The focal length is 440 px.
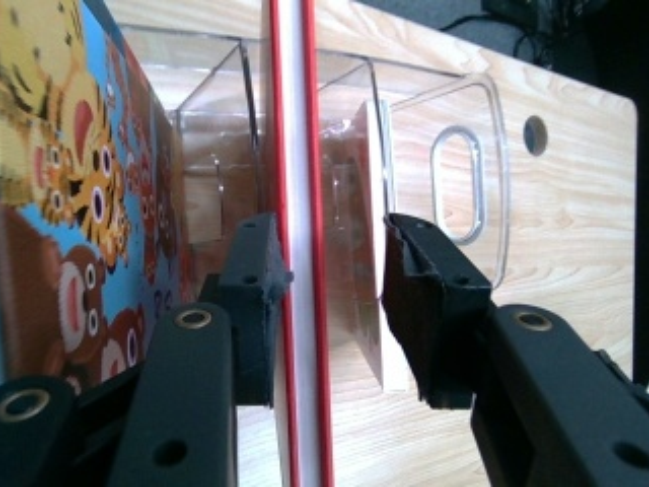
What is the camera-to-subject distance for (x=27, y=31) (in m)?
0.070

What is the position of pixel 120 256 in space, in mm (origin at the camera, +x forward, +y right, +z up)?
(120, -57, -4)

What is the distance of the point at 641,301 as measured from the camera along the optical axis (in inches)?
47.50

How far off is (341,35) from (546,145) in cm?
32.3

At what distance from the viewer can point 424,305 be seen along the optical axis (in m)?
0.090

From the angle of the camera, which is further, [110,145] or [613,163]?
[613,163]

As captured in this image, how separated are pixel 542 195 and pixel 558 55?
1345 millimetres

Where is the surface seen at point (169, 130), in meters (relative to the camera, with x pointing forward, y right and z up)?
(0.246, -0.089, 0.065)

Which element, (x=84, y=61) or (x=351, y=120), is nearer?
(x=84, y=61)

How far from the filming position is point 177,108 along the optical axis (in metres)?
0.312

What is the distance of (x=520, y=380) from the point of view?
0.213 feet

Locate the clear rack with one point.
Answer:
(443, 153)

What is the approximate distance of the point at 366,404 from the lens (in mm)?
415

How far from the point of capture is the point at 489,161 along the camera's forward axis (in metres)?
0.289

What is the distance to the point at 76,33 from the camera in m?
0.094

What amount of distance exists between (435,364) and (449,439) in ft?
1.464

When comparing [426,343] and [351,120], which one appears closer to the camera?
[426,343]

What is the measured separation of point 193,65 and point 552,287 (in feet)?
1.724
